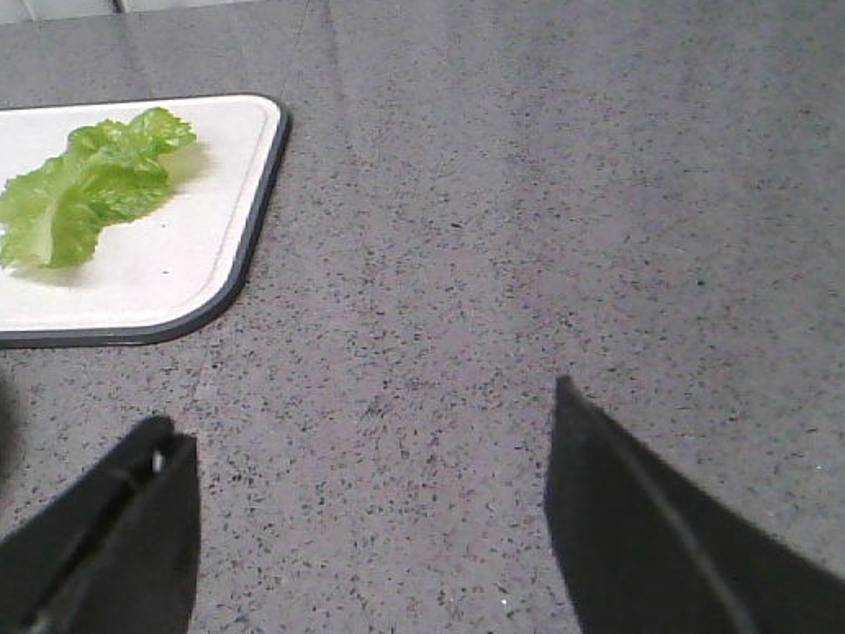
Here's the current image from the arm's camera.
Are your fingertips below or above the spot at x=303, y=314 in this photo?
Below
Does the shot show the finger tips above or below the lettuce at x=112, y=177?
Below
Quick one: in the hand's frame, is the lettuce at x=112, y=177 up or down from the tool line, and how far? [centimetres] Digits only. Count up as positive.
-5.9
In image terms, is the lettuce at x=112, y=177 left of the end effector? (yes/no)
Yes
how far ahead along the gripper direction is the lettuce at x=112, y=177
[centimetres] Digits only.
36.8
